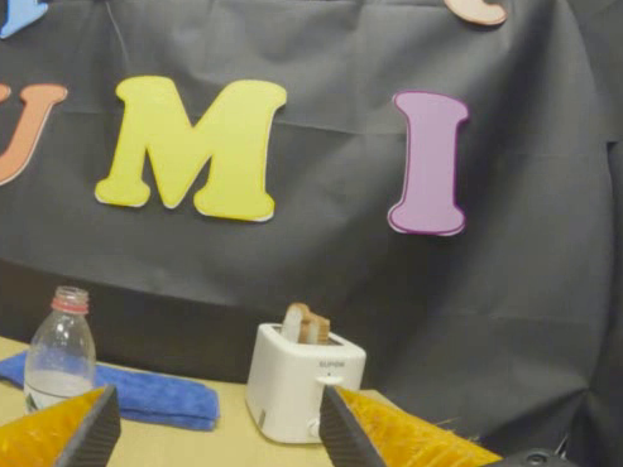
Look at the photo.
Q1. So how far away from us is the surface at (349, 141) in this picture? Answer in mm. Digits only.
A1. 779

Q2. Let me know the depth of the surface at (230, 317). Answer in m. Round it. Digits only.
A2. 0.75

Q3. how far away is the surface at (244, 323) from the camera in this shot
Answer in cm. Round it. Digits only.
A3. 76

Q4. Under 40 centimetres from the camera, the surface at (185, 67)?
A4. nope

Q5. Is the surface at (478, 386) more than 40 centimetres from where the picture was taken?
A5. yep

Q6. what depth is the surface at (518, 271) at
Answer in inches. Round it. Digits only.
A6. 29

